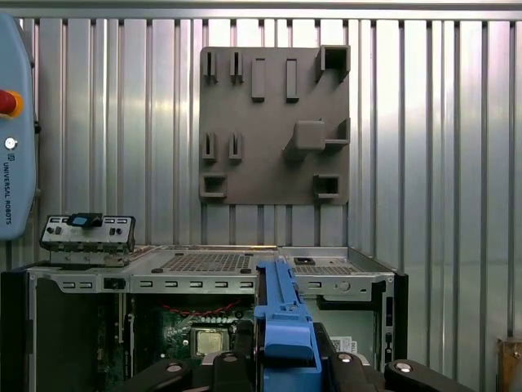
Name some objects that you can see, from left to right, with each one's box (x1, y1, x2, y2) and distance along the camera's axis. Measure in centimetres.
metal drive bracket: [40, 214, 135, 266]; 31.7 cm
green circuit board: [96, 299, 128, 392]; 43.5 cm
green circuit board: [159, 309, 253, 363]; 43.5 cm
gray plastic mounting board: [200, 46, 350, 204]; 44.3 cm

